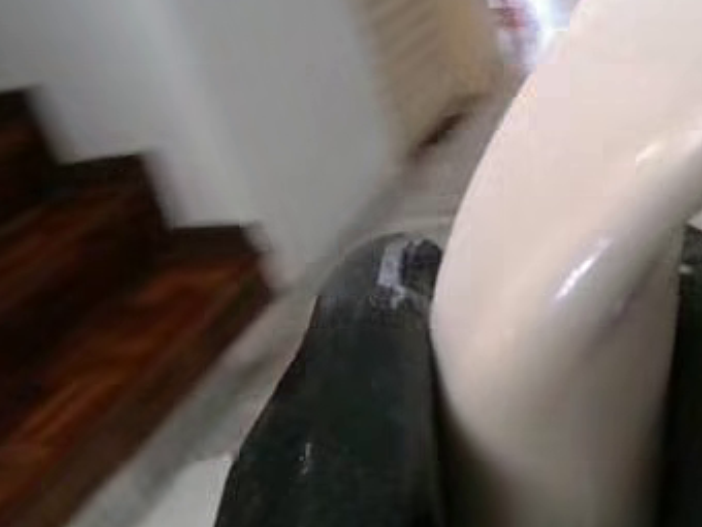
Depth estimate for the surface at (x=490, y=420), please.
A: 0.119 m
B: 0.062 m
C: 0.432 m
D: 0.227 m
B
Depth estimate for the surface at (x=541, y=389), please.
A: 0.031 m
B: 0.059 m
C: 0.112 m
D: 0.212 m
B
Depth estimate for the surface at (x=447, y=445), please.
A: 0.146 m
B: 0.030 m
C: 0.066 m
C
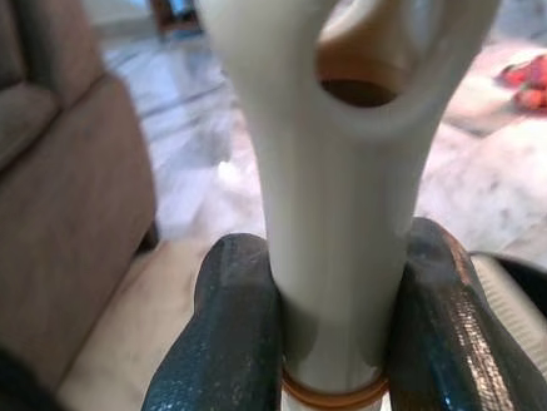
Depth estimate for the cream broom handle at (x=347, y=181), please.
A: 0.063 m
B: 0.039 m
A
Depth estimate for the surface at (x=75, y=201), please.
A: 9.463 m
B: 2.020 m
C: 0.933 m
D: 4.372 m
C
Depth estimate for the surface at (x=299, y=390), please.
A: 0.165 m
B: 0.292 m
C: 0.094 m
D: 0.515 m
C
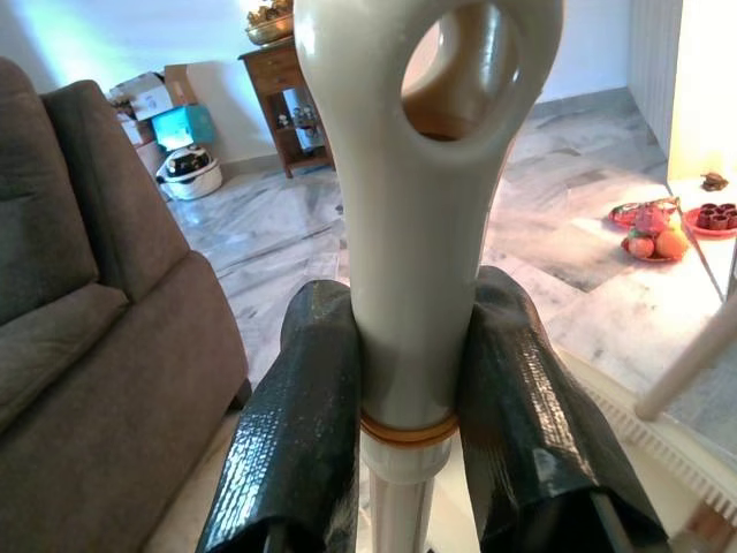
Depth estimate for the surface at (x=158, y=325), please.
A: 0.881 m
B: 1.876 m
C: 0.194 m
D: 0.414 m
A
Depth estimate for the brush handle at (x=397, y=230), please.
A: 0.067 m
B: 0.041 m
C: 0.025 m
A
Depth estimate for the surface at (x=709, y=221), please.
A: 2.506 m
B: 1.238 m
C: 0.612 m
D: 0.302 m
B
